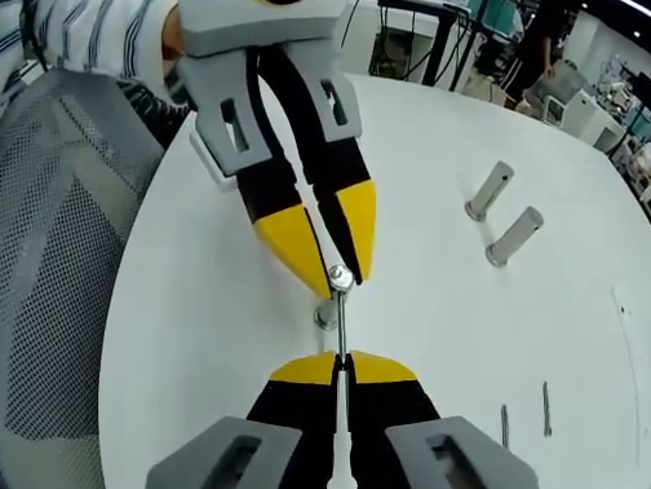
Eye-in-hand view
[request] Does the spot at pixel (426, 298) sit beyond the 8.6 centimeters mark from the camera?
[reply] Yes
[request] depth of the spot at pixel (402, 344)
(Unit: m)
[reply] About 0.174 meters from the camera.
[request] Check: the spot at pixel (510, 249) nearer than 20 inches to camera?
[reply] Yes
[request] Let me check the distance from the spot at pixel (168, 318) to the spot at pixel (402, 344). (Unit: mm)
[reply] They're about 164 millimeters apart.
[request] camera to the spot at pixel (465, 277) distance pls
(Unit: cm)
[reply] I'd say 21.0 centimeters.
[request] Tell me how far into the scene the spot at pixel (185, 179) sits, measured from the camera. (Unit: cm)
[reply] 24.1 centimeters.
